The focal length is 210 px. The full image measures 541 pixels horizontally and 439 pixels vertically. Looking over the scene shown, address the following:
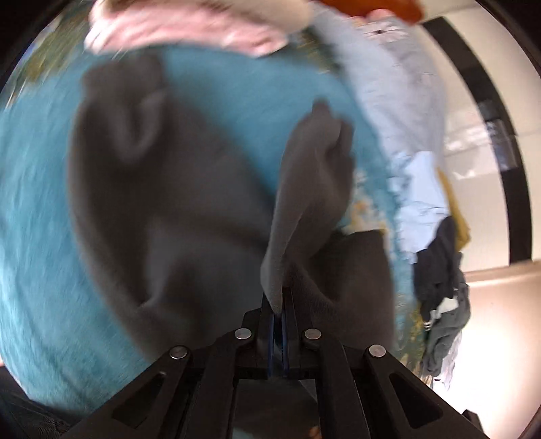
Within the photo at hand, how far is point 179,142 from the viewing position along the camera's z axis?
0.150m

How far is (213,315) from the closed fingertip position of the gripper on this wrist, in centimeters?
4.8

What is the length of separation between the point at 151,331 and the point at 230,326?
5.8 centimetres

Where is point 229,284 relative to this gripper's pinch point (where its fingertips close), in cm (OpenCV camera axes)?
(-3.2, 0.0, 1.9)

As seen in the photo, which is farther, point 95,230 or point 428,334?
point 428,334

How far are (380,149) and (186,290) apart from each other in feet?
1.566

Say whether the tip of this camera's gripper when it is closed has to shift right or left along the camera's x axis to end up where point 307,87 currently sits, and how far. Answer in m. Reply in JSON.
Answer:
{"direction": "right", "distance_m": 0.058}

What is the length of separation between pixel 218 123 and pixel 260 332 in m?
0.183

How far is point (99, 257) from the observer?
101 mm

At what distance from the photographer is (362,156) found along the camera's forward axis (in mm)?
338

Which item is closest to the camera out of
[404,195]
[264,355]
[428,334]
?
[264,355]

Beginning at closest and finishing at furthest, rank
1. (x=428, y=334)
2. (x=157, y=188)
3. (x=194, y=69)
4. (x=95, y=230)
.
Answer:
(x=95, y=230) → (x=157, y=188) → (x=194, y=69) → (x=428, y=334)

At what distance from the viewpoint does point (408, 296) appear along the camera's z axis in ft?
1.223

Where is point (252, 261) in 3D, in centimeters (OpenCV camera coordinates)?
(-1.6, 2.0, 16.1)

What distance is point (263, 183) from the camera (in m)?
0.193

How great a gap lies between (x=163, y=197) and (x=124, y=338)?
0.106m

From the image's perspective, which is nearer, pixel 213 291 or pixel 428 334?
pixel 213 291

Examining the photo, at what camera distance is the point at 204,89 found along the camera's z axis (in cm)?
16.9

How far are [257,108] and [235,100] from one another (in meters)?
0.028

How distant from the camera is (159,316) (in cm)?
11.7

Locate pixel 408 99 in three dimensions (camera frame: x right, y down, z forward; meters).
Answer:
(0.344, -0.348, 0.353)

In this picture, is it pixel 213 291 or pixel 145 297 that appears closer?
pixel 145 297

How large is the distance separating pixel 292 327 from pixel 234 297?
80 millimetres

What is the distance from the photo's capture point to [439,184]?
1.086 ft

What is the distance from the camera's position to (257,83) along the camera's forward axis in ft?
0.707

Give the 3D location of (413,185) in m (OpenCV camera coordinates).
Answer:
(0.280, -0.101, 0.335)

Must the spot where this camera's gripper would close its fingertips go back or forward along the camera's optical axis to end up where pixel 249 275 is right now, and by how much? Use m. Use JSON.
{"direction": "forward", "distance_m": 0.027}
